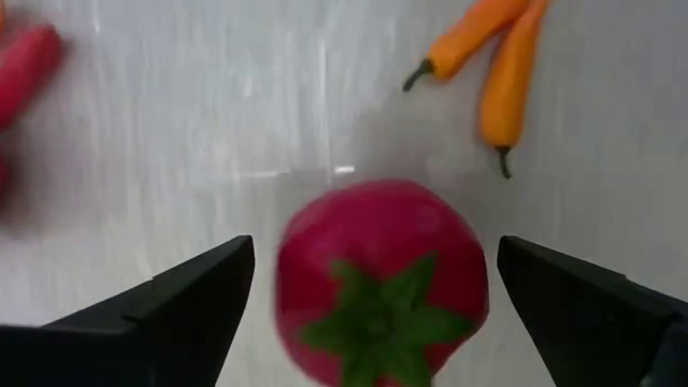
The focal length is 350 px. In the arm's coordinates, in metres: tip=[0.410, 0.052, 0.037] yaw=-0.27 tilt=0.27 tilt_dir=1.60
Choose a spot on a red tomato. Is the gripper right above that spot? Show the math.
Red tomato: pixel (382, 284)
Going straight down, the gripper lands at: (378, 257)
Error right in the image: about 0.000 m
Error up in the image: about -0.001 m
Image right, in the arm's axes = (cos(yaw), sin(yaw)) = (cos(-0.27), sin(-0.27)) = (0.964, -0.267)
Image up, in the arm's axes = (-sin(yaw), cos(yaw)) = (0.267, 0.964)
Move = error right * image right + error up * image up = 0.000 * (0.964, -0.267) + (-0.001) * (0.267, 0.964) = (0.000, -0.001) m
Goal = tip + move = (0.410, 0.052) + (0.000, -0.001) = (0.410, 0.051) m
Length of the move = sqrt(0.000^2 + (-0.001)^2) = 0.001 m
Lined up (within 0.02 m)? 0.001 < 0.02, so yes
